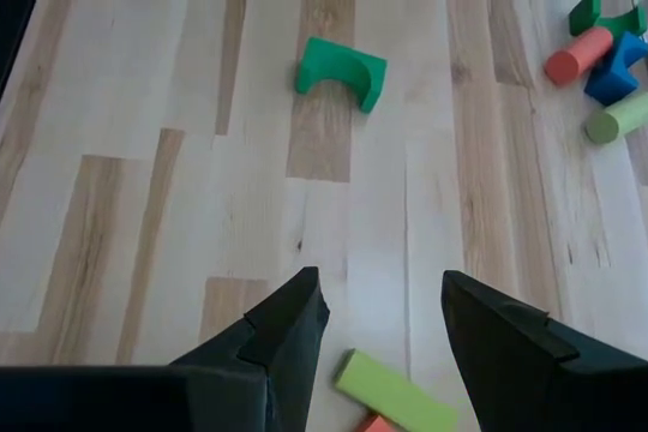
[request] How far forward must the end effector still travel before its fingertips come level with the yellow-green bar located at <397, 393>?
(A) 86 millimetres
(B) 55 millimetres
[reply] (A)
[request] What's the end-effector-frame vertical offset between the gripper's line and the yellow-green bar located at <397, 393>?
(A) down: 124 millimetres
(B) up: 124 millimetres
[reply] (A)
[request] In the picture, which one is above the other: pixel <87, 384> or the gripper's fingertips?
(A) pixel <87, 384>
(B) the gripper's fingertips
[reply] (B)
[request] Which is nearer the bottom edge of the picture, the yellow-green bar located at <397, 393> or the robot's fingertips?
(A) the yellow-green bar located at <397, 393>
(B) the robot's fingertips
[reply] (A)
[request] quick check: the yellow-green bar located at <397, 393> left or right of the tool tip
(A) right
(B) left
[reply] (A)
